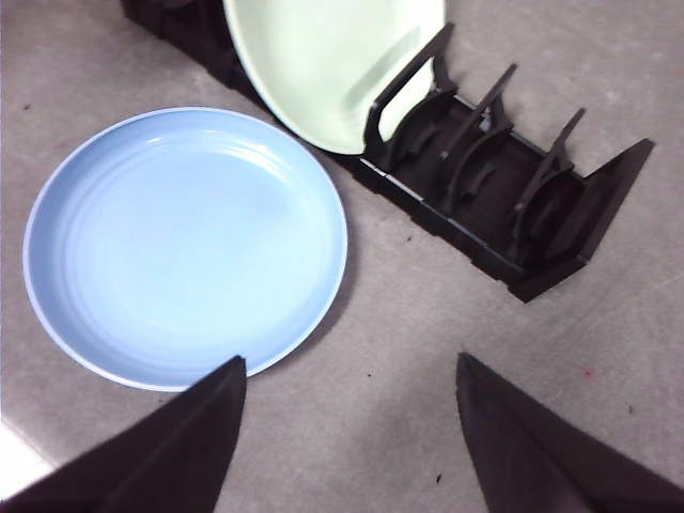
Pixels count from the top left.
### Please indicate whether the gripper jaws are to the right or left of the black rack located at (518, 181) in the image.
left

### Is the blue plate located at (186, 239) located at a straight-line distance of at most 10 cm from the gripper's fingertips? True or false?
false

